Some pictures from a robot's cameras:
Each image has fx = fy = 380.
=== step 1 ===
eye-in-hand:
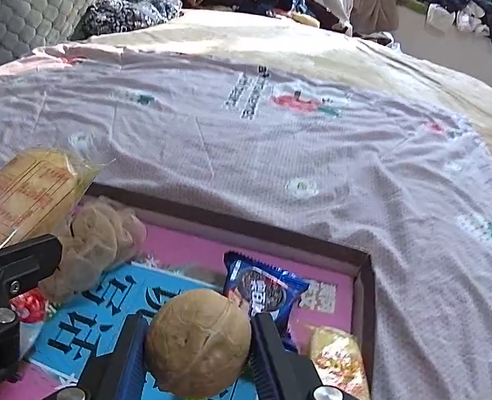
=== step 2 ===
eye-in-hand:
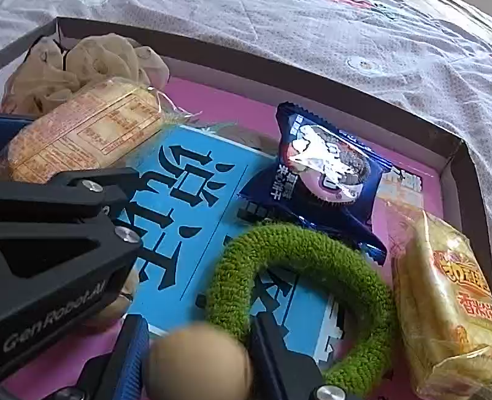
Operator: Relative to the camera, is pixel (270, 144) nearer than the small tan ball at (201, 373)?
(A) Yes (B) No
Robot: (B)
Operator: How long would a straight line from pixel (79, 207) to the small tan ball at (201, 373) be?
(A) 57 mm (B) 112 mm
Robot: (A)
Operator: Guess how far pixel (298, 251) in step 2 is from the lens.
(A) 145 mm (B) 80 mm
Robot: (A)
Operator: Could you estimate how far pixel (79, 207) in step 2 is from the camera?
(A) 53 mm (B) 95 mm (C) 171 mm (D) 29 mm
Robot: (B)
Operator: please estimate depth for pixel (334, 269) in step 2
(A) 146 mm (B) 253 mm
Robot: (A)
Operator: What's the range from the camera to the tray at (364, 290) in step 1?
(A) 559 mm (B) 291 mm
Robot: (B)
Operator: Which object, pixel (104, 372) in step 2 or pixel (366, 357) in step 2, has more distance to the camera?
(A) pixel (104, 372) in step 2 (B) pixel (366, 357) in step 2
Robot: (B)
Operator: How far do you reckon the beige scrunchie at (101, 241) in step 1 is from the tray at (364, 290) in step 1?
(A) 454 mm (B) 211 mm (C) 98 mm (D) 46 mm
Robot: (B)
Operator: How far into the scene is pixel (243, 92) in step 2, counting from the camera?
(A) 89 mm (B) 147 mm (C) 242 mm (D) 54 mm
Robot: (C)
